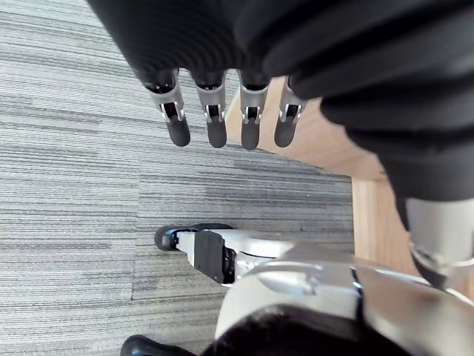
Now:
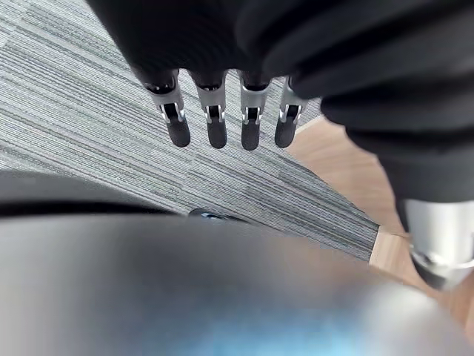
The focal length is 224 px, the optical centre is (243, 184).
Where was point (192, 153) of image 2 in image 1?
[136, 176]
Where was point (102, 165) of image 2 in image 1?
[44, 223]
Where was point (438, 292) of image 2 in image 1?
hidden
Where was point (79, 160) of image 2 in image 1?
[19, 228]
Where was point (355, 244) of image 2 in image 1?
[333, 203]
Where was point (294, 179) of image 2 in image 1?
[251, 162]
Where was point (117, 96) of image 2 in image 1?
[31, 148]
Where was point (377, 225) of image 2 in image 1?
[349, 177]
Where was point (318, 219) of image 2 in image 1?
[289, 193]
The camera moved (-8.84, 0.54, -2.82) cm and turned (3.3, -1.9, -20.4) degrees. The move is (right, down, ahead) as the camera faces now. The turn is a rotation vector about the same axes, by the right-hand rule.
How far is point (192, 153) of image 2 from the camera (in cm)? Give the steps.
In image 1: (136, 176)
Lens distortion: small
With the camera's turn undone = (136, 176) rotated by (-3.3, 1.9, 20.4) degrees = (152, 154)
Shift in x = 152 − 192 = -40 px
Pixels from centre = 152 − 243 = -91 px
Depth = (focal length × move right − pixels from centre × move ahead) / shift = (224 × (-8.84) − (-91) × (-2.82)) / (-40) = (-1980.16 − 256.62) / (-40) = -2236.78 / (-40) = 55.9 cm
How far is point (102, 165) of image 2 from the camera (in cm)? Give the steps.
In image 1: (44, 223)
Lens distortion: small
With the camera's turn undone = (44, 223) rotated by (-3.3, 1.9, 20.4) degrees = (53, 166)
Shift in x = 53 − 102 = -49 px
Pixels from centre = 53 − 243 = -190 px
Depth = (focal length × move right − pixels from centre × move ahead) / shift = (224 × (-8.84) − (-190) × (-2.82)) / (-49) = (-1980.16 − 535.8) / (-49) = -2515.96 / (-49) = 51.3 cm
